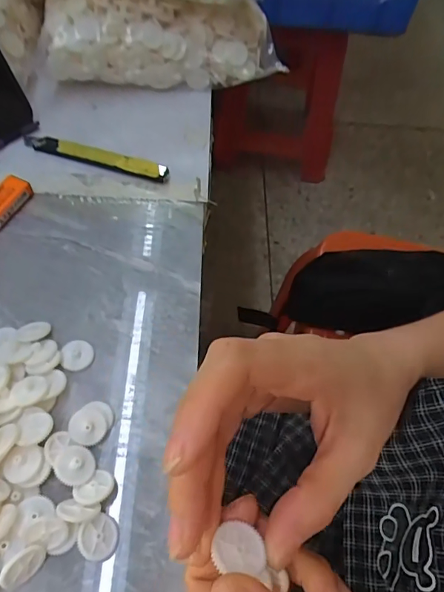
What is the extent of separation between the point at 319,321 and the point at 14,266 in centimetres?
42.3

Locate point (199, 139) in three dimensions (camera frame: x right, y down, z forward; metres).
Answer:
(-0.022, -0.147, 0.414)

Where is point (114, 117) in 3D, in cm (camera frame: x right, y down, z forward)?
(-10.6, -17.6, 43.6)

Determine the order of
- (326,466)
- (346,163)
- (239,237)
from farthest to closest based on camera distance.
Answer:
(346,163) > (239,237) > (326,466)

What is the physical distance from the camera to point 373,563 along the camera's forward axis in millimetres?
269

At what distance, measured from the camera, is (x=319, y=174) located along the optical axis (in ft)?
5.18

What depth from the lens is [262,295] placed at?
4.164 ft

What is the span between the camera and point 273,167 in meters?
1.55

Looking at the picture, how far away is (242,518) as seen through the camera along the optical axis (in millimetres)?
180

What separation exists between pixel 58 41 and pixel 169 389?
1.076ft

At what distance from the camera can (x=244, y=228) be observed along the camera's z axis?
1.38 m

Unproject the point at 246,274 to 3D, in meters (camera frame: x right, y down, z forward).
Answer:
(0.071, -0.062, 1.290)

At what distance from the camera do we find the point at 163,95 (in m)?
0.45

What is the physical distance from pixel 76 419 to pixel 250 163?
139.0 centimetres

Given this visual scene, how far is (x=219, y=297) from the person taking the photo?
1.20 m

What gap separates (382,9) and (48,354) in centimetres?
115.5

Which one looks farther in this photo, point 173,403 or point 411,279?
point 411,279

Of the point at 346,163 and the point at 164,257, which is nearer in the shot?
the point at 164,257

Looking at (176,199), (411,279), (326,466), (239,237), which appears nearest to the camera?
(326,466)

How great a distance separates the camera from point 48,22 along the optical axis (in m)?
0.41

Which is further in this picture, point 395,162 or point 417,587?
point 395,162

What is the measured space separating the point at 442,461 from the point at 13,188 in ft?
1.16

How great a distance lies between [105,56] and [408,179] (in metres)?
1.40
